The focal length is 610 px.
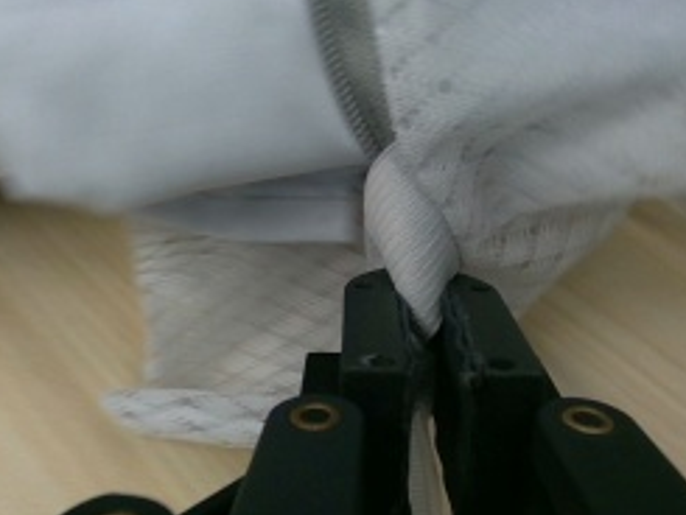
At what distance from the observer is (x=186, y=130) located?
9.6 cm

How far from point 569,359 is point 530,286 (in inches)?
0.86

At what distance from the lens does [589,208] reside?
0.11m

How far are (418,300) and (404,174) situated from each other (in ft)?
0.07

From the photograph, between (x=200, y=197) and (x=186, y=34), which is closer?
(x=186, y=34)

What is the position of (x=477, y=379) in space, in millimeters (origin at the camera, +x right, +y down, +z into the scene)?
(16, 14, 71)

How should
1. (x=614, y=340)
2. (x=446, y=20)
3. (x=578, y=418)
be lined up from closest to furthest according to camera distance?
(x=578, y=418) < (x=446, y=20) < (x=614, y=340)

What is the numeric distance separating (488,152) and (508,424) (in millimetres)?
47

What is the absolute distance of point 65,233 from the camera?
151 millimetres

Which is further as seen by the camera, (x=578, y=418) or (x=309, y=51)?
(x=309, y=51)

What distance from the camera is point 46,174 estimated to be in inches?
3.91

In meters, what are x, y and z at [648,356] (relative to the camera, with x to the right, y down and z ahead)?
(0.069, 0.022, 0.135)

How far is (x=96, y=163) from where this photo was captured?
0.322 feet

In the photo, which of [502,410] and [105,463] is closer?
[502,410]

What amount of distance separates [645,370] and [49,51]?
5.18 inches

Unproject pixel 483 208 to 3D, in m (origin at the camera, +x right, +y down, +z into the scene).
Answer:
(0.024, -0.008, 0.103)

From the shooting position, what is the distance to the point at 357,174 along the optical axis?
0.12m

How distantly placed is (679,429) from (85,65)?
0.438 feet

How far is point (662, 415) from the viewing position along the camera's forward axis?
0.13m

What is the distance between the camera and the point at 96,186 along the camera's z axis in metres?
0.10

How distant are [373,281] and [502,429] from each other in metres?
0.04

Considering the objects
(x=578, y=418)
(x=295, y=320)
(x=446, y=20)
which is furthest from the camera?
(x=295, y=320)

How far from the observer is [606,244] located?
0.15 metres
